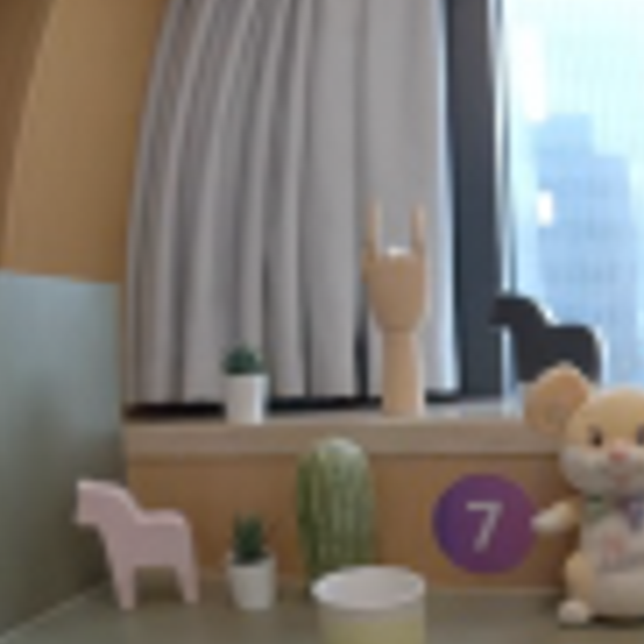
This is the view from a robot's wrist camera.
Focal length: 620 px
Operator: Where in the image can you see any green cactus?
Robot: <343, 506>
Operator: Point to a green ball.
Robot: I don't see the green ball anywhere in the frame.
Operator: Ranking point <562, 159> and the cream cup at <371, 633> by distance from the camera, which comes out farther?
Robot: It would be point <562, 159>.
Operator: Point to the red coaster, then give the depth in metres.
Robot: I can't tell, because I don't see any red coaster.
